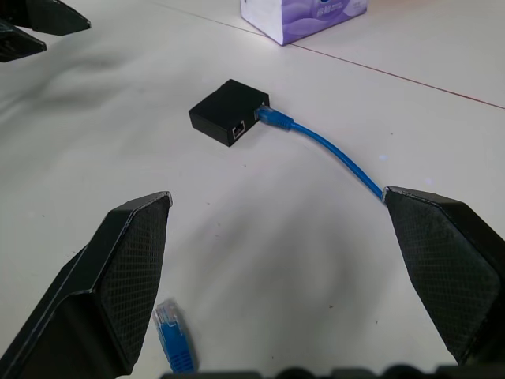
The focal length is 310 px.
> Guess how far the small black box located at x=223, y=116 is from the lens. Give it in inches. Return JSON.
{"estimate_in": 9.7}
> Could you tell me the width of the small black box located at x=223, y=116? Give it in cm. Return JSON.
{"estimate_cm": 5.7}
